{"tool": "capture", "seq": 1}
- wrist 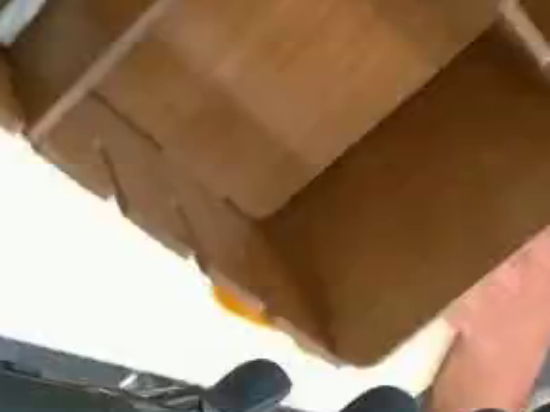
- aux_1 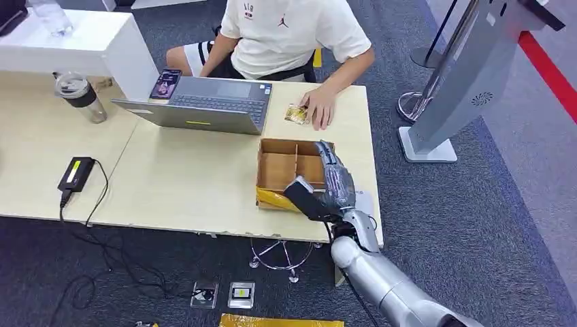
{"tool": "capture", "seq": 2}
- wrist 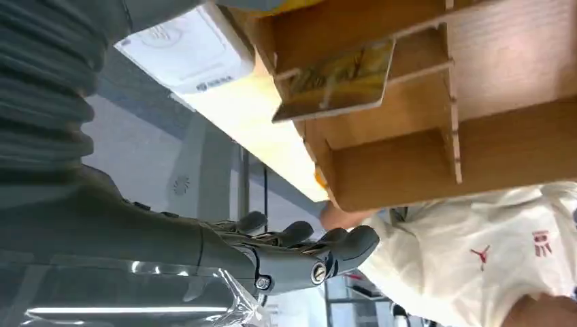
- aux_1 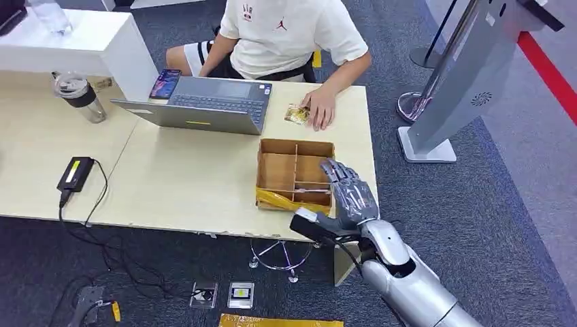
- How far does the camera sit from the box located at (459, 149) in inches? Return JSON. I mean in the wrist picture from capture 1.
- {"value_in": 8.8}
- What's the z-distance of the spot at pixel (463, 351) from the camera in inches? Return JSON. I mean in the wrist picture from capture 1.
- {"value_in": 21.5}
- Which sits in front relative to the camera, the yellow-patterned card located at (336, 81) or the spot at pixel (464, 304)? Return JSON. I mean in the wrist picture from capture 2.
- {"value": "yellow-patterned card located at (336, 81)"}
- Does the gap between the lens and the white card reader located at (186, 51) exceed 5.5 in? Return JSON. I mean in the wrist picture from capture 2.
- {"value": true}
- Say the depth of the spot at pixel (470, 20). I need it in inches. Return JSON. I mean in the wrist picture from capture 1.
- {"value_in": 9.0}
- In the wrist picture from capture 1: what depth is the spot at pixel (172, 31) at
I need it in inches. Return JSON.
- {"value_in": 8.5}
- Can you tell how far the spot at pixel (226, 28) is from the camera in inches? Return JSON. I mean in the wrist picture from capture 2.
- {"value_in": 8.4}
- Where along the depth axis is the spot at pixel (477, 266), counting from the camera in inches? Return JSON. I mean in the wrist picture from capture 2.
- {"value_in": 25.2}
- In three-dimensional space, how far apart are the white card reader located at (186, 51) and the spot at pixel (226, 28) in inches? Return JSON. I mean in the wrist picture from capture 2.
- {"value_in": 1.4}
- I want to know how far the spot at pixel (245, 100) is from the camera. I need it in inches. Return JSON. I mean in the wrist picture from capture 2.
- {"value_in": 12.6}
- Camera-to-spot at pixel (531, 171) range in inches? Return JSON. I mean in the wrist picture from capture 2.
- {"value_in": 7.9}
